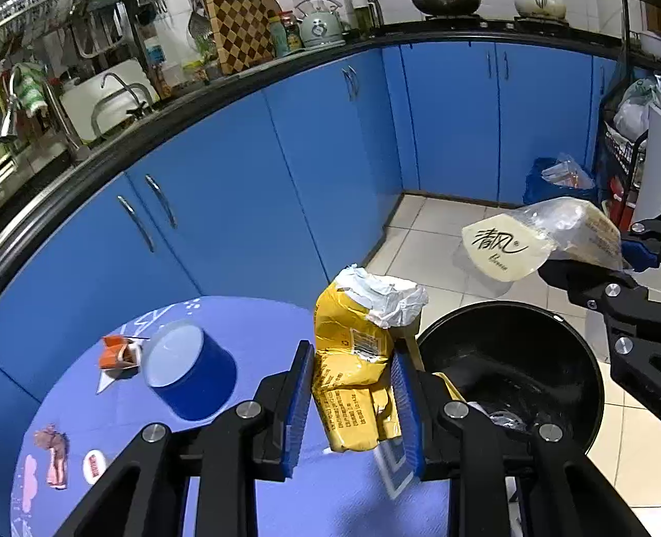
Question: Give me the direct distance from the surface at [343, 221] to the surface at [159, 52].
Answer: 92cm

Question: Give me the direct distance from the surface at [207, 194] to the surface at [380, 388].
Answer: 56cm

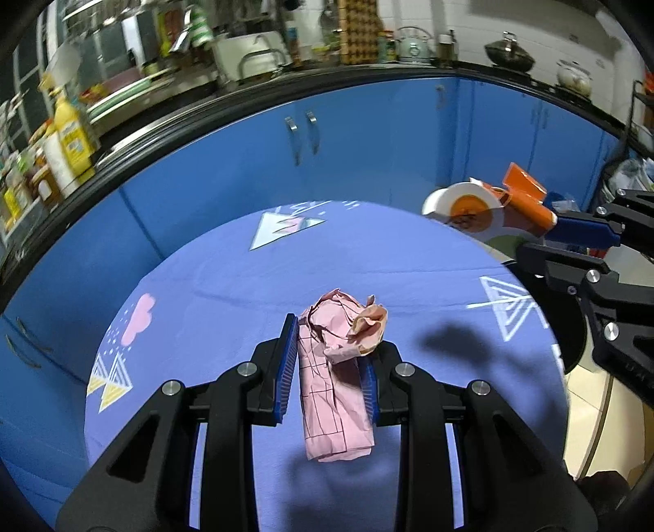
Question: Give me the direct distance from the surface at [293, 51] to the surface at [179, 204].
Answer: 88cm

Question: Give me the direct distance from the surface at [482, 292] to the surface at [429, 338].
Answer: 9cm

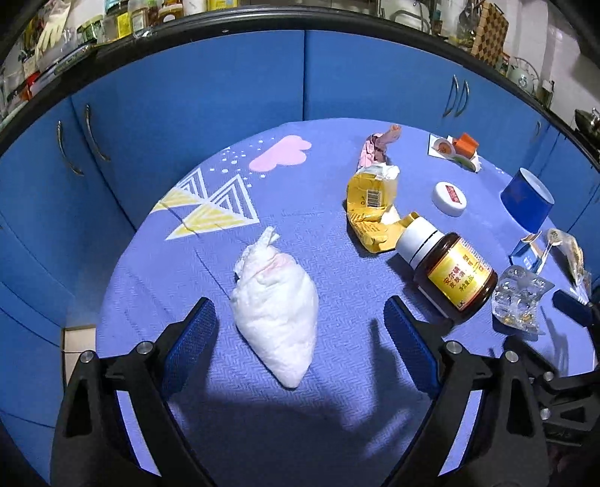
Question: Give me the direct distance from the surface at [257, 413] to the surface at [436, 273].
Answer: 12cm

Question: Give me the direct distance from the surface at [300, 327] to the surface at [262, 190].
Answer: 13cm

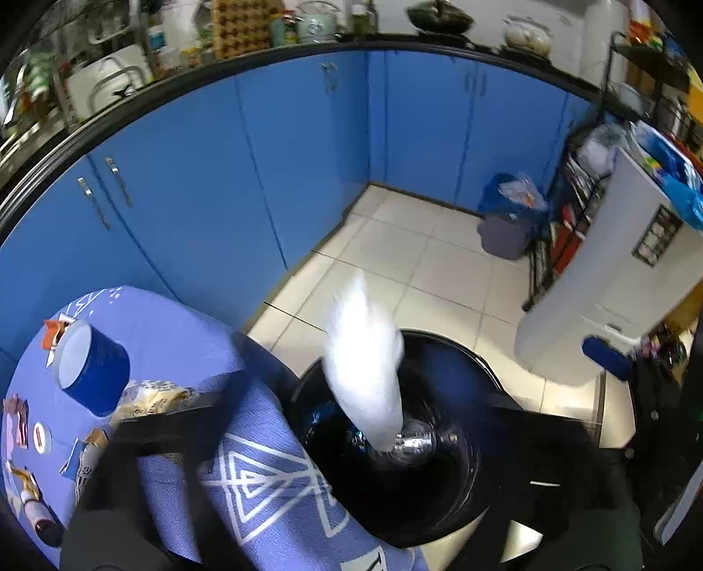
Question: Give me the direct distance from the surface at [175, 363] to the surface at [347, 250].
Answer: 95cm

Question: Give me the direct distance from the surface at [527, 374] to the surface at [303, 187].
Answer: 98cm

